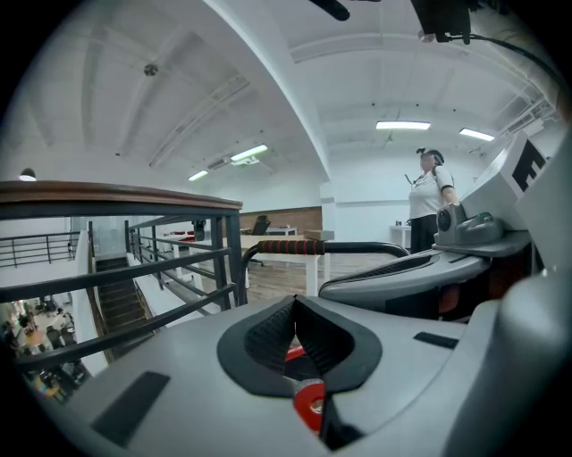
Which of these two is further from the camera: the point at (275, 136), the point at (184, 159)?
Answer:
the point at (184, 159)
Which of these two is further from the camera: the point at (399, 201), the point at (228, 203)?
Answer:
the point at (399, 201)
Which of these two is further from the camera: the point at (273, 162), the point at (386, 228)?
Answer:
the point at (273, 162)
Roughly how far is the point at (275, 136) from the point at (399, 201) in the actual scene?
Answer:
3.91 metres
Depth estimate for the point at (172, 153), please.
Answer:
3.30 metres
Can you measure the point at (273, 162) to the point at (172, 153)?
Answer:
3.56 metres
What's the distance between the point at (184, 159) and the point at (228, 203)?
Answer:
5.41 metres
